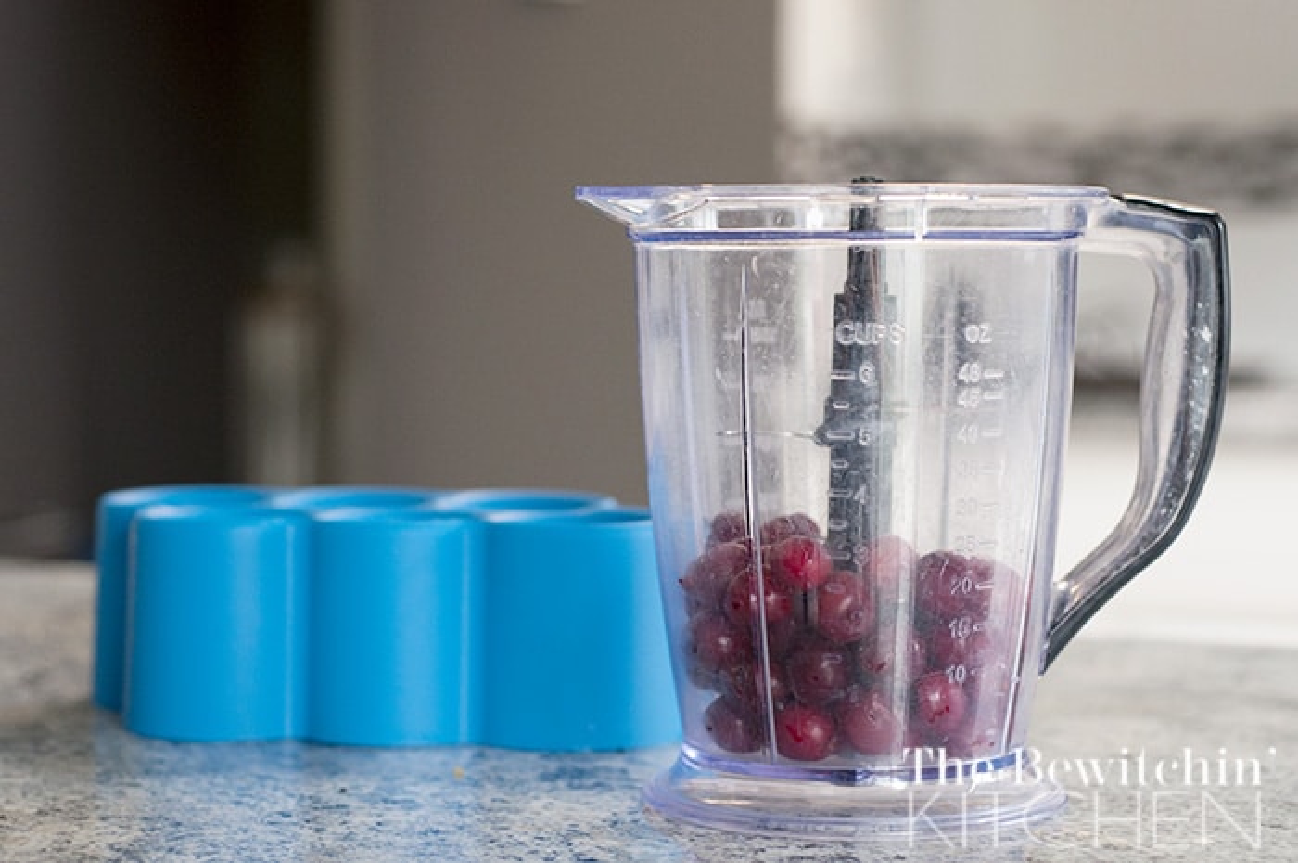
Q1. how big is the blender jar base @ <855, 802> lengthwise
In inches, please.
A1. Looks like 5.2in.

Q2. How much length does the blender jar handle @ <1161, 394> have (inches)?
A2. It comes to about 6.1in.

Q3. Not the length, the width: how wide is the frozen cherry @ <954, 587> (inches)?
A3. Something like 0.9in.

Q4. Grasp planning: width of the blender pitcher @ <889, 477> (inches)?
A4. Approximately 8.2in.

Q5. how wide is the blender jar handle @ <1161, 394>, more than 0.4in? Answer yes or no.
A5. yes

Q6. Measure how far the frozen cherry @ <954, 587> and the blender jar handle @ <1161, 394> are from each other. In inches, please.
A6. Just about 3.9in.

